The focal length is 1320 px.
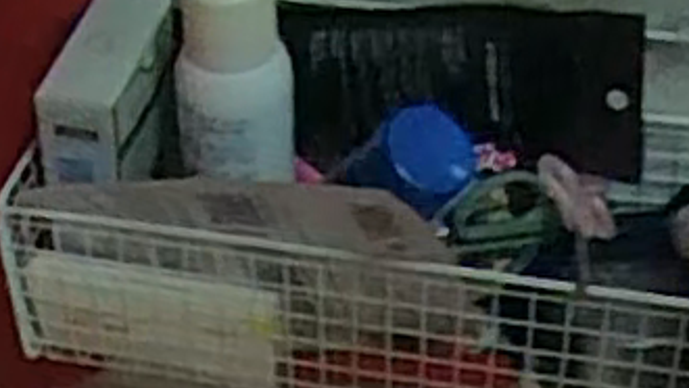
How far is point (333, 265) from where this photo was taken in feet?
1.558

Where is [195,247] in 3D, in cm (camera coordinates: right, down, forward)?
(-5.5, 2.0, 48.7)

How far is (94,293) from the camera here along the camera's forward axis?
51.3 centimetres

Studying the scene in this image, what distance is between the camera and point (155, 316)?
51.2cm

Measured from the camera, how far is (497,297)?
0.465 metres

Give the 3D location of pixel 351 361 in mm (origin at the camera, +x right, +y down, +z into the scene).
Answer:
(3, 63, 503)

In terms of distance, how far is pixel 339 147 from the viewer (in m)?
0.544

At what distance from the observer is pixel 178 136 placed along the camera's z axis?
50.1 centimetres

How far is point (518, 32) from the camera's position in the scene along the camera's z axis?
50.4cm

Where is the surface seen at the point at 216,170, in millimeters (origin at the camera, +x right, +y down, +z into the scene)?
(-50, -9, 513)

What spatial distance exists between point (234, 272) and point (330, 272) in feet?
0.125

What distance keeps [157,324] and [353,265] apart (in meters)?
0.090

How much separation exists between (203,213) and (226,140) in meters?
0.041

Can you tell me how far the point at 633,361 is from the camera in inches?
18.61

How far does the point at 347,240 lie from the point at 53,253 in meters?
0.124

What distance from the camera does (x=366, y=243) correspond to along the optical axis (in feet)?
1.510

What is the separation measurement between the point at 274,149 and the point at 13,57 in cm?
15.5

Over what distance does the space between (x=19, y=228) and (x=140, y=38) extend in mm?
88
